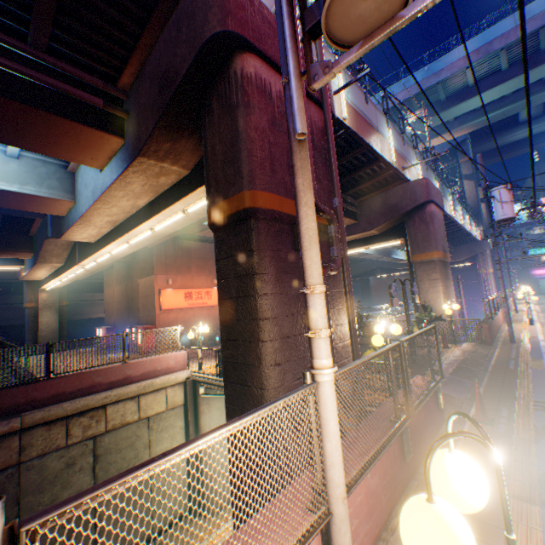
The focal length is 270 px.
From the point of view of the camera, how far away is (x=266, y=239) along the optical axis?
496 centimetres

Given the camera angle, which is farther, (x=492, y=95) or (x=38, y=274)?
(x=492, y=95)

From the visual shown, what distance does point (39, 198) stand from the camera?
1051 cm

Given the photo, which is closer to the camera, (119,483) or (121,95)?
(119,483)

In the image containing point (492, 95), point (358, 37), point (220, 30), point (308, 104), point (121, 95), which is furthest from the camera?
point (492, 95)

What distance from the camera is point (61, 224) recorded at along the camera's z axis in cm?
1288

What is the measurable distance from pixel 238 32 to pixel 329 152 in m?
3.02

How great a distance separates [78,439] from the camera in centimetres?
968

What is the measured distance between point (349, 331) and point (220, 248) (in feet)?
11.3

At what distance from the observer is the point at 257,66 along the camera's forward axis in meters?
5.38

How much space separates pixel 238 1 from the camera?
510 centimetres

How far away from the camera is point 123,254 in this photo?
48.1 feet

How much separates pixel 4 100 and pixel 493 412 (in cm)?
1305

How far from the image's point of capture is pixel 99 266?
57.9 feet

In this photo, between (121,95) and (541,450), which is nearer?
(541,450)

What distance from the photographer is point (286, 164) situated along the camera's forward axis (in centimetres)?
561

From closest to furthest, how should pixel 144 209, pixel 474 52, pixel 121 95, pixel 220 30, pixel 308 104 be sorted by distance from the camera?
1. pixel 220 30
2. pixel 308 104
3. pixel 121 95
4. pixel 144 209
5. pixel 474 52

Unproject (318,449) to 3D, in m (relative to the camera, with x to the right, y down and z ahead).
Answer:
(0.46, 1.79, 2.76)

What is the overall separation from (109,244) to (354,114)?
12.0 meters

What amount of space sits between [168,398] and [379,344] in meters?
9.85

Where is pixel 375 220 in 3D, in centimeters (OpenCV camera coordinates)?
(641, -319, 1688)

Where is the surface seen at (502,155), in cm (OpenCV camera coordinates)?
(3888, -1977, 4600)

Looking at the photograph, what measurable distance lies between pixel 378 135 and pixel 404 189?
4.44 m
